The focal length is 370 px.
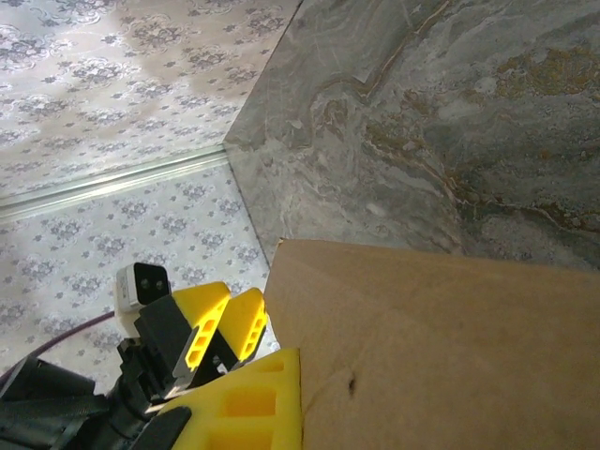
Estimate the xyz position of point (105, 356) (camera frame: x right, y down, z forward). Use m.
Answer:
(-0.376, 0.252, 0.696)

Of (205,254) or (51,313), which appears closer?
(51,313)

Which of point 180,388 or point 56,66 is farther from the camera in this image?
point 56,66

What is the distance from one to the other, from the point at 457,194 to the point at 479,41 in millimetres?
122

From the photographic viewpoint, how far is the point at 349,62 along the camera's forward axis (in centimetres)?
38.3

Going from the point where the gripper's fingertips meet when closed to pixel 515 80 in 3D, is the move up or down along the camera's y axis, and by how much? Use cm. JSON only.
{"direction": "up", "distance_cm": 13.5}

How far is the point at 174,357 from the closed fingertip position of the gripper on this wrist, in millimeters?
198

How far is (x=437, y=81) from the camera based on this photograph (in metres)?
0.300

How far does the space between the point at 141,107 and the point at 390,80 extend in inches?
14.23

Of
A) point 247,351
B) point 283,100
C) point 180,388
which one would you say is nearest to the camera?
point 180,388

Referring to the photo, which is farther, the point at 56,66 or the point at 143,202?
the point at 143,202

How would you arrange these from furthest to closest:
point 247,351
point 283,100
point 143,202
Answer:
point 143,202 → point 283,100 → point 247,351

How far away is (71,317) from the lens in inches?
26.98

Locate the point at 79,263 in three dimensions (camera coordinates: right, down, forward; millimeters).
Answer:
(-431, 75, 705)

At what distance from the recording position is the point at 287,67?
0.488 metres

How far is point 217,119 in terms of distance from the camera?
0.676m

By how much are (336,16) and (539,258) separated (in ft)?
0.983

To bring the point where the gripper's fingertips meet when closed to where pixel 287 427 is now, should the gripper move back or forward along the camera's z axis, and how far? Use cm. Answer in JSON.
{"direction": "back", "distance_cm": 3.6}

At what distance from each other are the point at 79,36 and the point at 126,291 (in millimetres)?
245

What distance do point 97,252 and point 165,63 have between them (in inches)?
17.57

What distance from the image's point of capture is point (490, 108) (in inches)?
10.63

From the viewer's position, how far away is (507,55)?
0.248m

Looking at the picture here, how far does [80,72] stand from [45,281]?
459mm

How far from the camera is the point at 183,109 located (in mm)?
578

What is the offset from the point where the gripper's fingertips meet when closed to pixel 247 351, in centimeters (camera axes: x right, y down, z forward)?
(-4.9, 7.8, 23.7)

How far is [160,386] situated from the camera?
26.6 cm

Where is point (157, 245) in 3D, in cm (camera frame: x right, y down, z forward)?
(-30.1, 4.1, 76.8)
